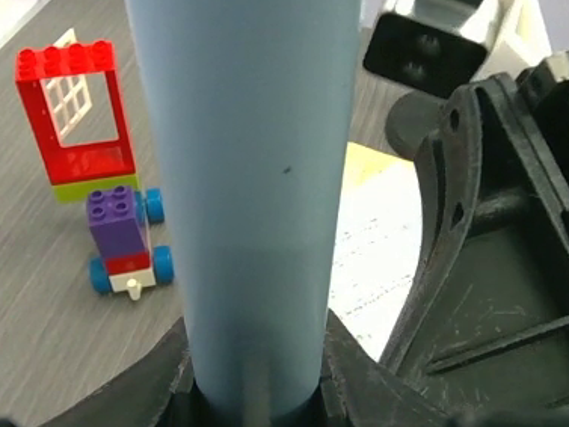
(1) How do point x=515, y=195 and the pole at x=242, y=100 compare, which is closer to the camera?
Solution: The pole at x=242, y=100
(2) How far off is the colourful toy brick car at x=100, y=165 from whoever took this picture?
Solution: Approx. 0.486 metres
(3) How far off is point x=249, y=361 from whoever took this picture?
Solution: Approx. 0.087 metres
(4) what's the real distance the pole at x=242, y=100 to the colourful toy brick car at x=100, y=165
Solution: Approx. 0.449 metres
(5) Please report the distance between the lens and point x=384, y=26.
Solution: Approx. 0.233 metres
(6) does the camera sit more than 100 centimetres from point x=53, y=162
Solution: No
